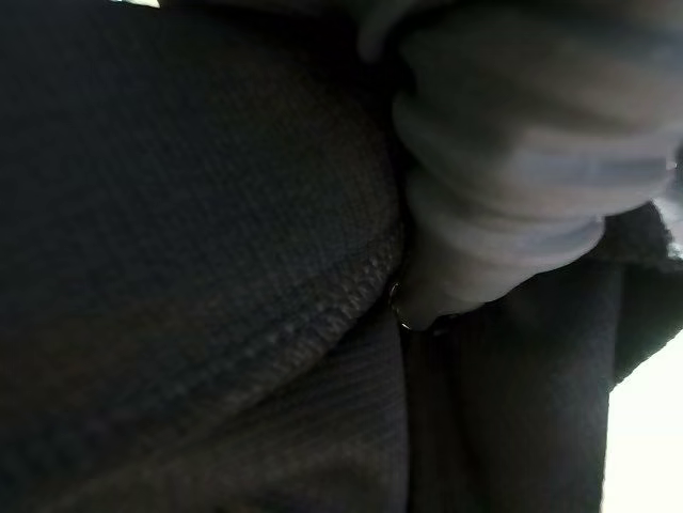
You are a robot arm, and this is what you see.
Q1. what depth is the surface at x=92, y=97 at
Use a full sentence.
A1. The surface at x=92, y=97 is at a depth of 4.5 cm.

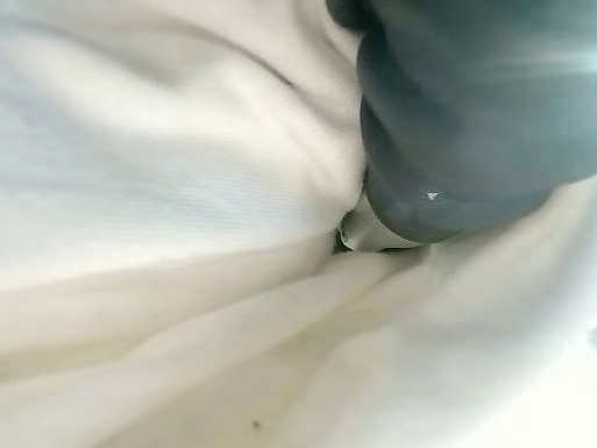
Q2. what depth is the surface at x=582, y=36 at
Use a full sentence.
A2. The surface at x=582, y=36 is at a depth of 4.7 cm.

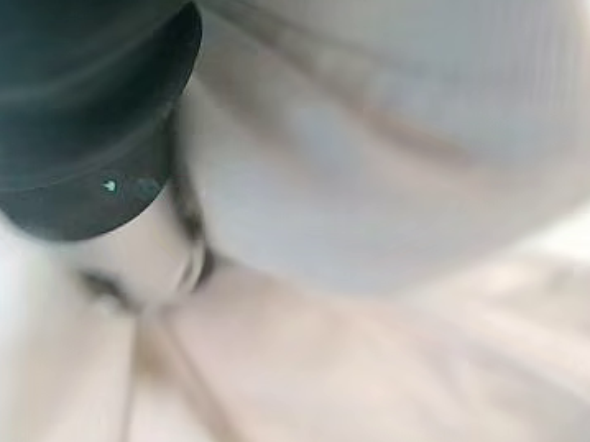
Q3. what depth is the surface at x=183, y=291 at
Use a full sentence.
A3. The surface at x=183, y=291 is at a depth of 11.1 cm.

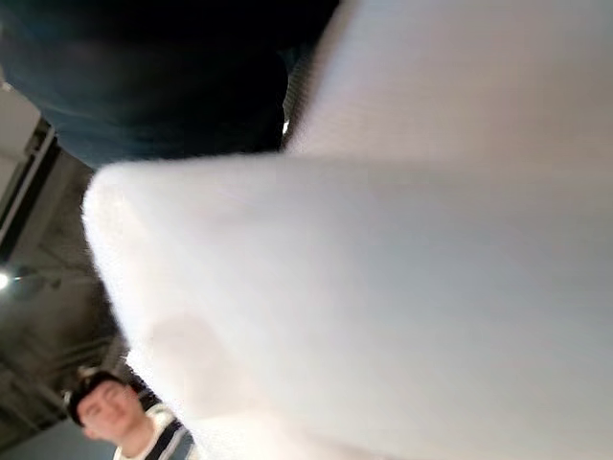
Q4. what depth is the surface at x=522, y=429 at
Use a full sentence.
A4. The surface at x=522, y=429 is at a depth of 5.9 cm.

